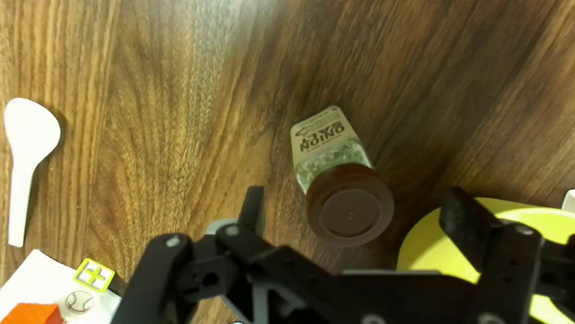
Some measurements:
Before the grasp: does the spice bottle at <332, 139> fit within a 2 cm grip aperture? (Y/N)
N
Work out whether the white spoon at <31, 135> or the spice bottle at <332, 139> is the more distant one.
white spoon
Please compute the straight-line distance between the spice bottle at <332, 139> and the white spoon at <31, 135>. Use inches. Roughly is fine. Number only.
9
